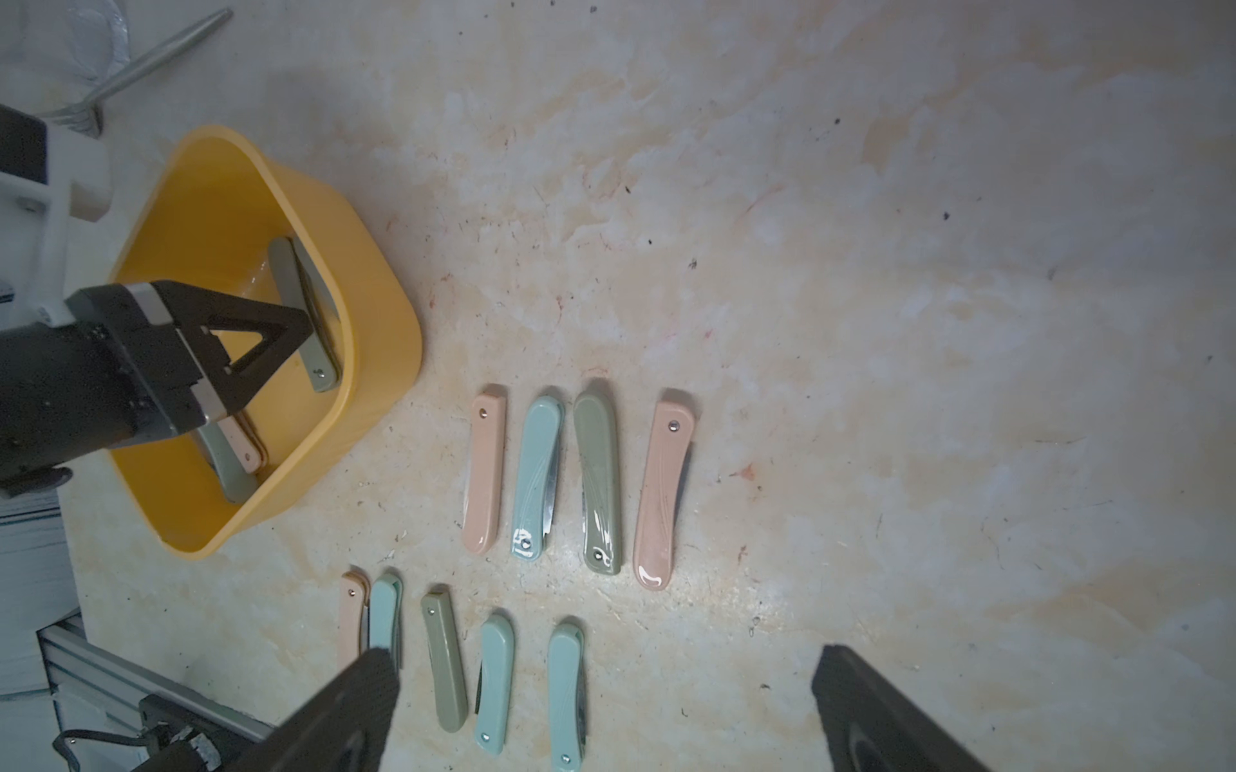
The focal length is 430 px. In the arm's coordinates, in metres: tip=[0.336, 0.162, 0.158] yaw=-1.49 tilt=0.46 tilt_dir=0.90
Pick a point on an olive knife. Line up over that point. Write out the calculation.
Olive knife: at (233, 453)
Going straight down, the gripper lands at: (707, 468)
Offset right in the picture: about -0.352 m
Offset up in the picture: about -0.019 m (measured in the arm's xy plane; from this camera angle, the point appears above the landing spot)
Picture right, in the arm's axes = (cos(yaw), sin(yaw)) = (cos(-1.49), sin(-1.49)) = (0.081, -0.997)
Picture up, in the arm's axes = (-sin(yaw), cos(yaw)) = (0.997, 0.081)
Move = offset right * picture right + offset up * picture up = -0.352 * (0.081, -0.997) + (-0.019) * (0.997, 0.081) = (-0.047, 0.349) m
New position = tip + move = (0.336, 0.162) + (-0.047, 0.349) = (0.289, 0.511) m
Distance to move = sqrt((-0.047)^2 + 0.349^2) = 0.352 m
Lined up before the move (within 0.02 m)? 0.352 >= 0.02, so no
